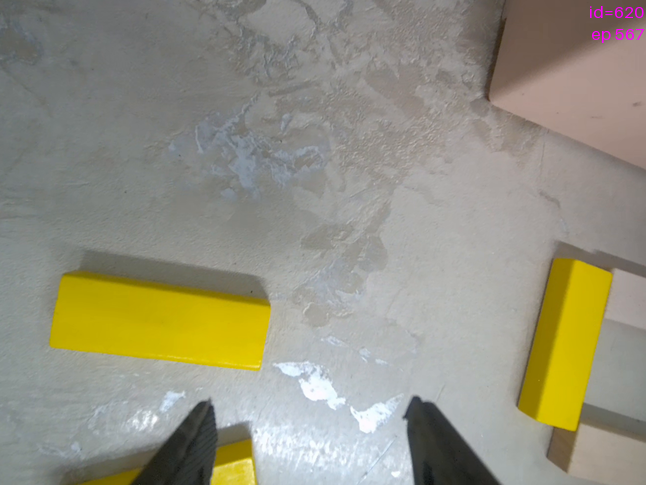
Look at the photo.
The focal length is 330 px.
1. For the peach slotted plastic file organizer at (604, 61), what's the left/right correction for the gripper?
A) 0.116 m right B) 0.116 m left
A
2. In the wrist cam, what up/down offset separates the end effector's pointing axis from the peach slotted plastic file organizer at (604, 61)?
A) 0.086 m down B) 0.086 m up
B
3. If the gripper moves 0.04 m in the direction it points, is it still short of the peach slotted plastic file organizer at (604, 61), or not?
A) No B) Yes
B
